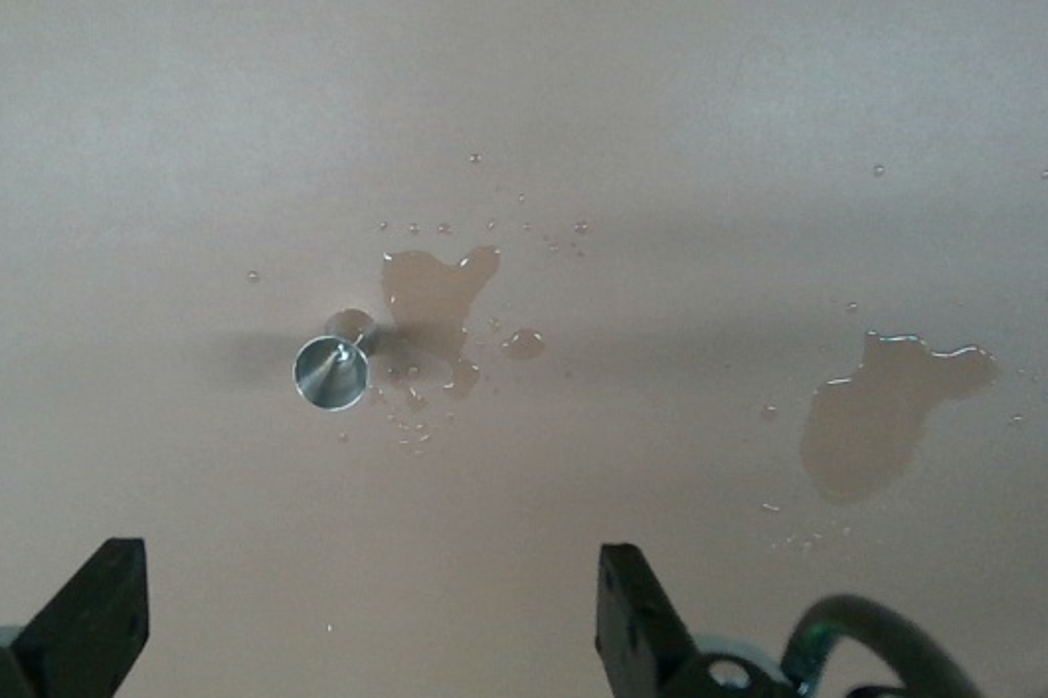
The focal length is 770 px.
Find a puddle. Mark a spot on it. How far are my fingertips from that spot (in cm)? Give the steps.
Where the fingertips would meet: pixel (373, 582), depth ~ 16.4 cm
Puddle: pixel (865, 424), depth ~ 60.1 cm
Ahead = object depth - fingertip depth = 60.1 - 16.4 = 43.7 cm
Right of the fingertips ~ 36.1 cm
Down from the fingertips ~ 4.1 cm
Distance = sqrt(ahead**2 + right**2 + down**2) = sqrt(43.7**2 + 36.1**2 + 4.1**2) = 56.8 cm
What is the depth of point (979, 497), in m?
0.608
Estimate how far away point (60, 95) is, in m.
0.578
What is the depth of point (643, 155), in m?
0.573
